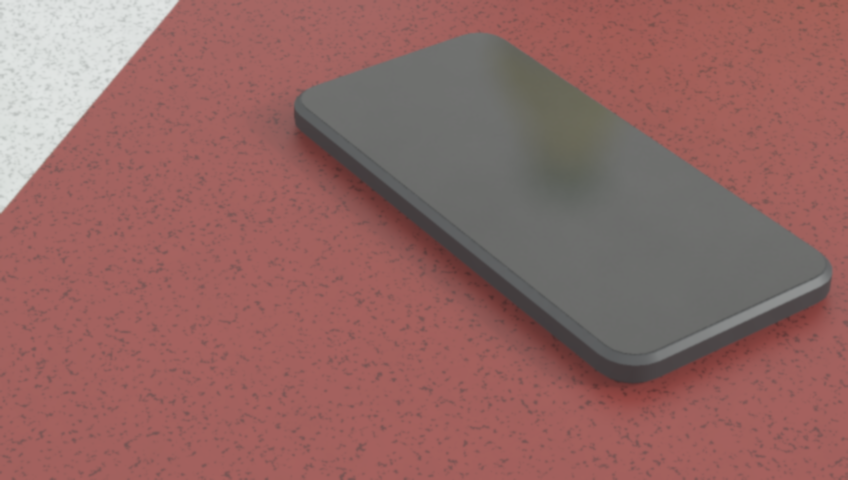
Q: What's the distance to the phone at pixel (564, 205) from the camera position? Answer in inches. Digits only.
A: 20.4
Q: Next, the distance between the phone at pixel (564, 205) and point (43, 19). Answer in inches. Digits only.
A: 69.6
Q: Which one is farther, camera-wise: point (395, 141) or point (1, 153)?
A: point (1, 153)
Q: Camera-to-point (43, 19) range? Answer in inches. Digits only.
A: 87.1
